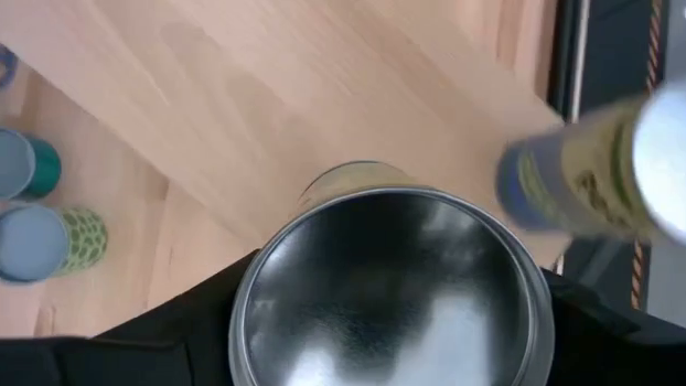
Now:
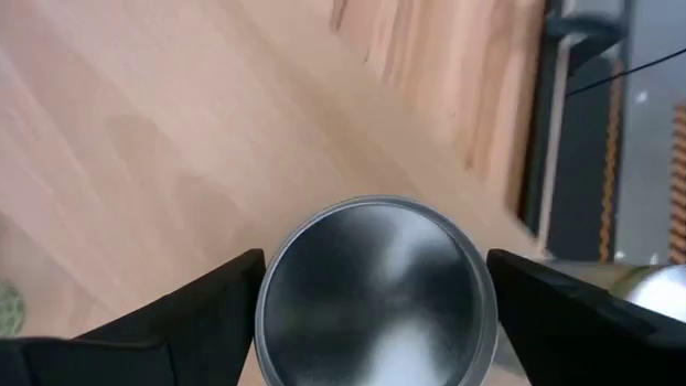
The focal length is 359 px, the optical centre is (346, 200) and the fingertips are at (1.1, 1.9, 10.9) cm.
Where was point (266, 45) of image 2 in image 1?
out of view
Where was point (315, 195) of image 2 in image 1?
[355, 89]
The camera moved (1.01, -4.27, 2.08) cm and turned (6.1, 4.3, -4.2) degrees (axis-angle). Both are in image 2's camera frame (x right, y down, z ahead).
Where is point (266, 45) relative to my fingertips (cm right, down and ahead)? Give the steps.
Match in image 1: out of view, so can't triangulate
Depth by eye ≈ 21.4 cm
Right of the camera = (x - centre x) × depth / focal length = (266 - 346) × 21.4 / 359 = -4.8 cm
Down from the camera = (y - centre y) × depth / focal length = (45 - 200) × 21.4 / 359 = -9.2 cm
From the fingertips = (right, down, depth) - fingertips = (-4.8, -9.2, 21.4) - (1.1, 1.9, 10.9) = (-5.9, -11.1, 10.5) cm
Would closing now pinch that exact spot? no
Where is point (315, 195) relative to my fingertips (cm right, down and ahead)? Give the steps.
Match in image 1: (355, 89)
Lens distortion: small
Without the rotation = (355, 89) rotated by (-6.1, -4.3, 4.2) degrees = (335, 130)
Disparity in y = 130 - 195 = -65 px
Pixels from centre = 130 - 200 = -70 px
Depth = (focal length × move down - pixels from centre × move ahead) / disparity = (359 × (-4.27) - (-70) × 2.08) / (-65) = (-1532.93 - (-145.6)) / (-65) = -1387.33 / (-65) = 21.3 cm
Right of the camera = (x - centre x) × depth / focal length = (315 - 346) × 21.3 / 359 = -1.8 cm
Down from the camera = (y - centre y) × depth / focal length = (195 - 200) × 21.3 / 359 = -0.3 cm
From the fingertips = (right, down, depth) - fingertips = (-1.8, -0.3, 21.3) - (1.1, 1.9, 10.9) = (-2.9, -2.2, 10.4) cm
Would closing now pinch that exact spot? no
